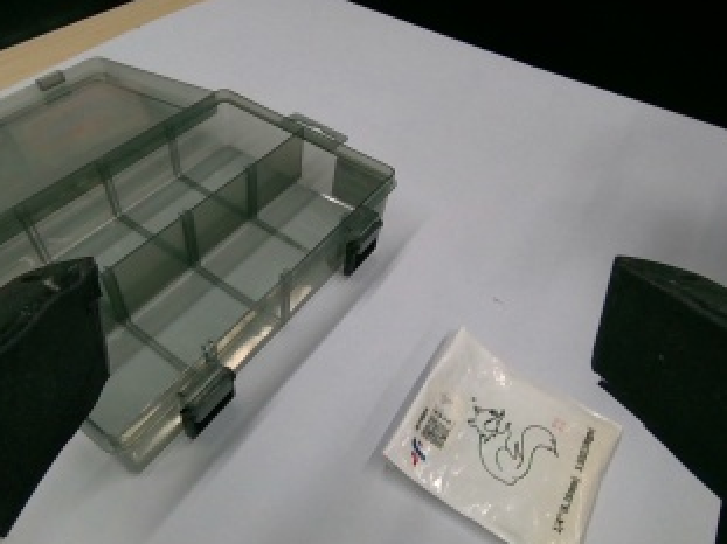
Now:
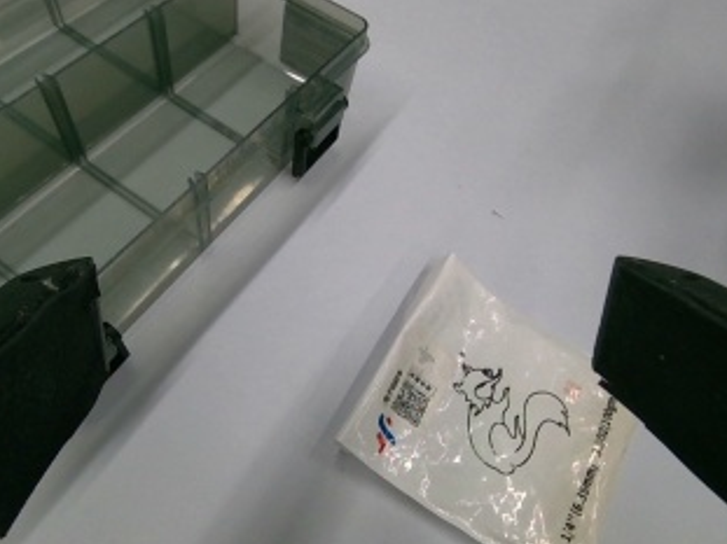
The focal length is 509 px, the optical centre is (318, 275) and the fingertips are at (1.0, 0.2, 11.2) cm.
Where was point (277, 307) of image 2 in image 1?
[336, 365]
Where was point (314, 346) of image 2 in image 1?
[363, 393]
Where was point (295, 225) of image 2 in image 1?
[347, 308]
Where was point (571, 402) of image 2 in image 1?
[558, 433]
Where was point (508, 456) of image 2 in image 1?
[511, 471]
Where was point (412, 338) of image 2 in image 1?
[435, 385]
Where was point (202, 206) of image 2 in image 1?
[286, 293]
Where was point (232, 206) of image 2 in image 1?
[302, 295]
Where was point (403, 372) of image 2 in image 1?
[429, 409]
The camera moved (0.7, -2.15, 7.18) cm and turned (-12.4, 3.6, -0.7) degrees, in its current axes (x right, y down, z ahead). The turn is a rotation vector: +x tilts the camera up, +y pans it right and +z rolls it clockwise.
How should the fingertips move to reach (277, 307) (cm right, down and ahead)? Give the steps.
In image 1: (336, 365)
Lens distortion: small
Without the rotation = (336, 365) rotated by (12.4, -3.6, 0.7) degrees = (303, 254)
Shift in y = 254 - 307 = -53 px
Pixels from centre = 254 - 275 = -21 px
Depth = (focal length × move down - pixels from centre × move ahead) / shift = (509 × (-2.15) - (-21) × 7.18) / (-53) = (-1094.35 - (-150.78)) / (-53) = -943.57 / (-53) = 17.8 cm
Right of the camera = (x - centre x) × depth / focal length = (277 - 318) × 17.8 / 509 = -1.4 cm
Down from the camera = (y - centre y) × depth / focal length = (307 - 275) × 17.8 / 509 = 1.1 cm
From the fingertips = (right, down, depth) - fingertips = (-1.4, 1.1, 17.8) - (1.0, 0.2, 11.2) = (-2.4, 0.9, 6.6) cm
If I closed now, would that point be between the fingertips? no
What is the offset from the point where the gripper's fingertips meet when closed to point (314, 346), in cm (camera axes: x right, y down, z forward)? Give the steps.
In image 1: (363, 393)
Lens distortion: small
Without the rotation = (363, 393) rotated by (12.4, -3.6, 0.7) degrees = (329, 281)
Shift in y = 281 - 346 = -65 px
Pixels from centre = 281 - 275 = 6 px
Depth = (focal length × move down - pixels from centre × move ahead) / shift = (509 × (-2.15) - 6 × 7.18) / (-65) = (-1094.35 - 43.08) / (-65) = -1137.43 / (-65) = 17.5 cm
Right of the camera = (x - centre x) × depth / focal length = (314 - 318) × 17.5 / 509 = -0.1 cm
Down from the camera = (y - centre y) × depth / focal length = (346 - 275) × 17.5 / 509 = 2.4 cm
From the fingertips = (right, down, depth) - fingertips = (-0.1, 2.4, 17.5) - (1.0, 0.2, 11.2) = (-1.1, 2.2, 6.3) cm
If I closed now, would that point be between the fingertips? no
